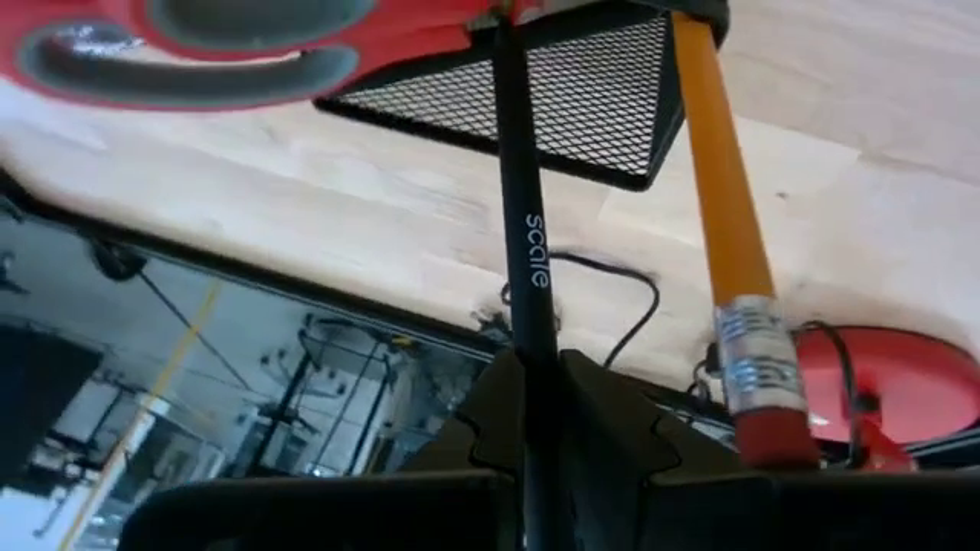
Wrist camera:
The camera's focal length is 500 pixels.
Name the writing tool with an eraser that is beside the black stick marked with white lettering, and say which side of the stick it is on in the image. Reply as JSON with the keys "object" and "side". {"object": "pencil", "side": "right"}
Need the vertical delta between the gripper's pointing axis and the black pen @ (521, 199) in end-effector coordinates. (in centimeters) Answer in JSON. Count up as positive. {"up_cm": 3.4}
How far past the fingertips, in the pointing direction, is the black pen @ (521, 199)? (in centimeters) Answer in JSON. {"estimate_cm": 1.5}
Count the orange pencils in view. One pencil
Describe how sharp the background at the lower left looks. Blurry and lacking fine detail
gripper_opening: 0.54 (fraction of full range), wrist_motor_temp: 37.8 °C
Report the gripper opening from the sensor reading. 0.54 of full range
